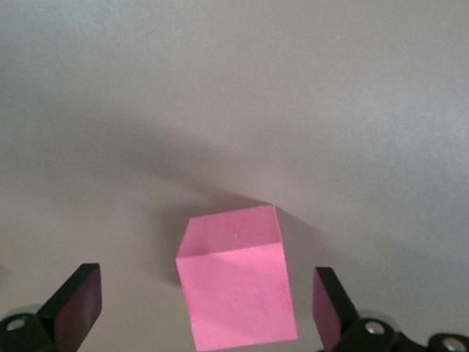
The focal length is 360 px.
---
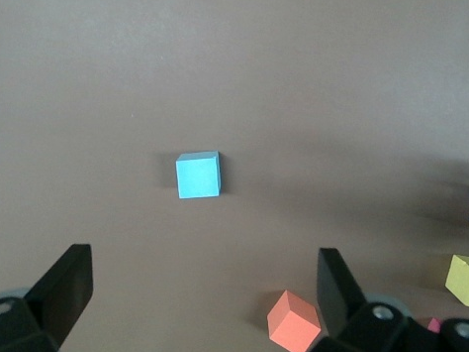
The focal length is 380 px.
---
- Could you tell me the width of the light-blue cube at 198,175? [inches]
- About 2.7 inches.
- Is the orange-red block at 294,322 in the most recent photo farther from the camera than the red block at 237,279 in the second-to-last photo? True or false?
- True.
